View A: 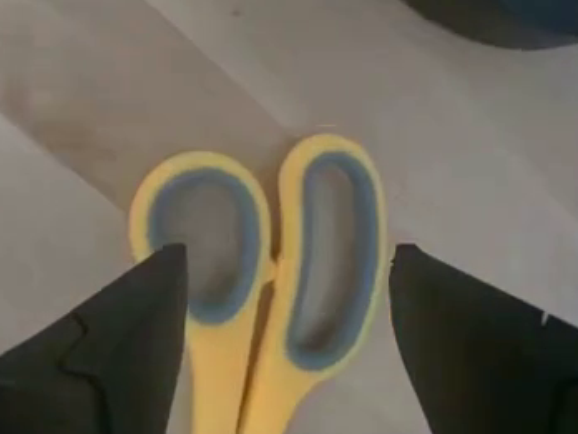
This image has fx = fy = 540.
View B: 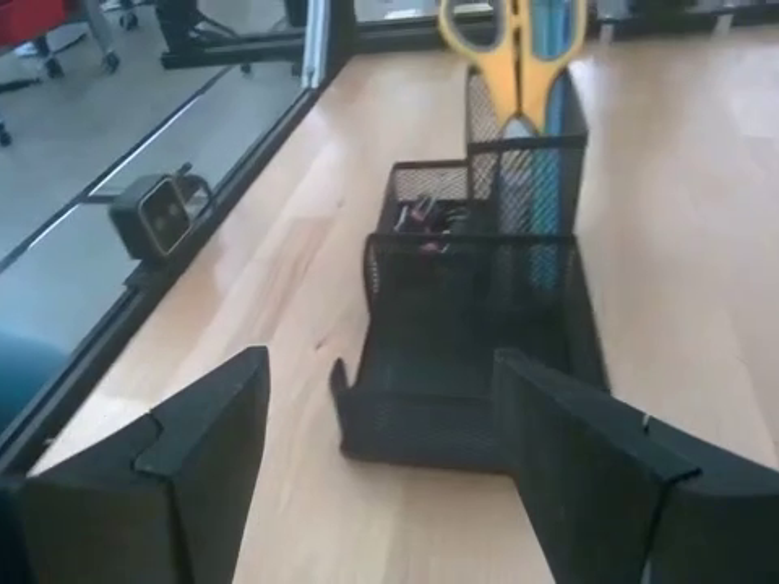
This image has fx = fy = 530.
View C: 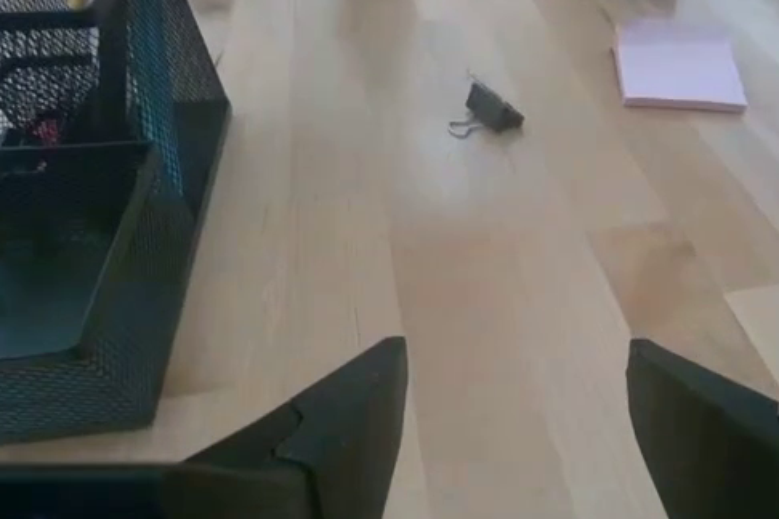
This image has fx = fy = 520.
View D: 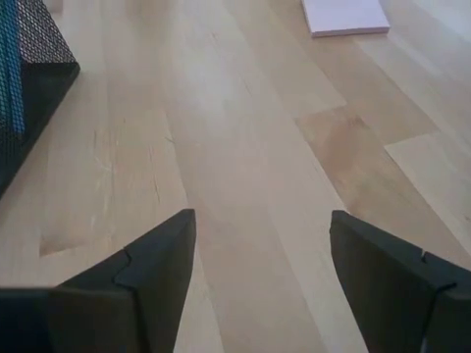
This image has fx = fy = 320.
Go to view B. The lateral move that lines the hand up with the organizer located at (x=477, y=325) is 6.2 cm right.
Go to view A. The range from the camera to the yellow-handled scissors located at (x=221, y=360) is 14.8 cm.
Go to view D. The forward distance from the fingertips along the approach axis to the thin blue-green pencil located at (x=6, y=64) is 13.7 cm.
